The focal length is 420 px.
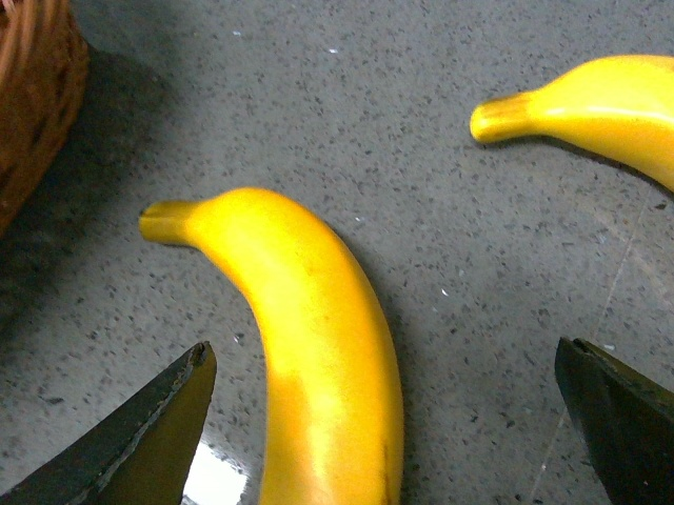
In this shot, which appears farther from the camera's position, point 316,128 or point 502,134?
point 316,128

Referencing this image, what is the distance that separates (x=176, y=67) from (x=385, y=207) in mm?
139

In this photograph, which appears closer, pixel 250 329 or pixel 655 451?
pixel 655 451

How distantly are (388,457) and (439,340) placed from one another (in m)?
0.054

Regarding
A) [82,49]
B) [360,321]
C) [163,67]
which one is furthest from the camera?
[163,67]

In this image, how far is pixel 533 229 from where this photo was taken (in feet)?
0.536

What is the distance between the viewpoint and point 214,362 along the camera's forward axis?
0.332 feet

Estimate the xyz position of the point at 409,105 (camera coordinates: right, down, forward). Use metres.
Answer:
(0.033, -0.071, 0.194)

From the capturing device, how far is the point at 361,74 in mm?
205

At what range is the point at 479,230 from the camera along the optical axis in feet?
0.543

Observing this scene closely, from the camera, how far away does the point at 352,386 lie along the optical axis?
0.113 meters

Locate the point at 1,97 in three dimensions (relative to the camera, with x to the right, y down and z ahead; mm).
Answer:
(-102, -49, 126)

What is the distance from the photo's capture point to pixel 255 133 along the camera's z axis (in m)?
0.196

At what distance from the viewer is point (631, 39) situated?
0.650ft

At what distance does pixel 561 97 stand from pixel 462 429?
0.128m

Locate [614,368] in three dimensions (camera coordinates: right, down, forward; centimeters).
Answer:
(5.6, 2.2, 8.3)

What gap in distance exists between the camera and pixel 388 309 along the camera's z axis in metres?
0.156

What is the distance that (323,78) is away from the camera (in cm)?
20.7

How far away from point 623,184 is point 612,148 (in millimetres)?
19

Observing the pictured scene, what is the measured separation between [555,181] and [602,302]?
53 millimetres

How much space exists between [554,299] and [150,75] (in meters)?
0.220

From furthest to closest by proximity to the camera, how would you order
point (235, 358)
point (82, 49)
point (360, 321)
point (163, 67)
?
point (163, 67), point (82, 49), point (235, 358), point (360, 321)

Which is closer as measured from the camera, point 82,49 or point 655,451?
point 655,451
